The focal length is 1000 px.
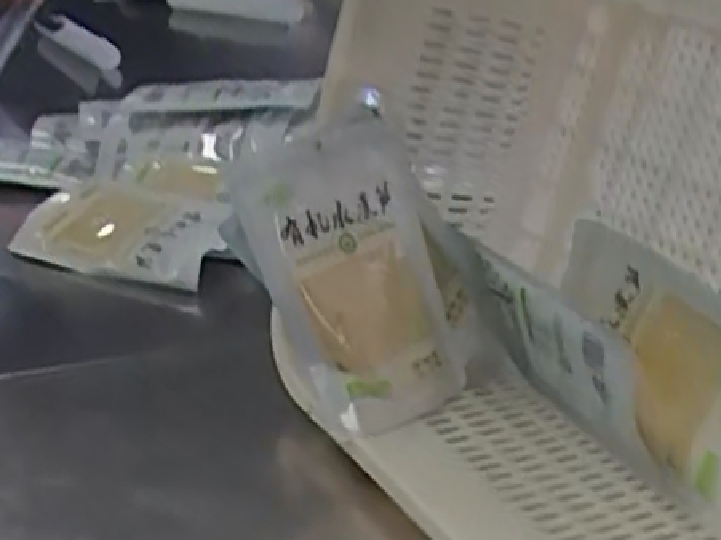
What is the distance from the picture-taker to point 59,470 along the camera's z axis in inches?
33.53

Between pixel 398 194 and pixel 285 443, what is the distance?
0.862 ft

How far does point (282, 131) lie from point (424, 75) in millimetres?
386

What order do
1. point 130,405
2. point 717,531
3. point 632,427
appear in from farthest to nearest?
point 130,405 → point 632,427 → point 717,531

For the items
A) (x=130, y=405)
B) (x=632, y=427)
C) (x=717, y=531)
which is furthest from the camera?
(x=130, y=405)

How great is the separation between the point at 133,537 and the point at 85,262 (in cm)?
48.2

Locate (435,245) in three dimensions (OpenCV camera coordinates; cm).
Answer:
(7.1, -2.3, 94.0)

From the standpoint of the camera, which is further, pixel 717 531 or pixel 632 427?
pixel 632 427

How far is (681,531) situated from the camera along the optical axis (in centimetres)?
77.9

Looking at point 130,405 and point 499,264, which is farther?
point 130,405

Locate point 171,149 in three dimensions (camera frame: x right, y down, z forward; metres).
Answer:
(-0.249, -0.160, 1.314)

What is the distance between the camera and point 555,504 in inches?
31.30

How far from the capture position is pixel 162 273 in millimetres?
1111

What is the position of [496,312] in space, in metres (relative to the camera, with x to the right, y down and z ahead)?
(0.125, 0.039, 0.914)

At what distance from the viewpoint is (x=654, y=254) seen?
864 millimetres

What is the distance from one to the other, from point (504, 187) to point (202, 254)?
0.39 meters

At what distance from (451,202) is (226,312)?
0.32m

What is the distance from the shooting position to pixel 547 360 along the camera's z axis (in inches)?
34.83

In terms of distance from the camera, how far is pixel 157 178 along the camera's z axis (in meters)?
1.30

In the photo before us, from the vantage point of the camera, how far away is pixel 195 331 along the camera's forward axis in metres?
1.12

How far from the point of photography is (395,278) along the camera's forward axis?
0.88 meters

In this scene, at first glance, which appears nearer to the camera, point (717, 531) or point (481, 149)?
point (717, 531)

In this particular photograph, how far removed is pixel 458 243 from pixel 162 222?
0.44m
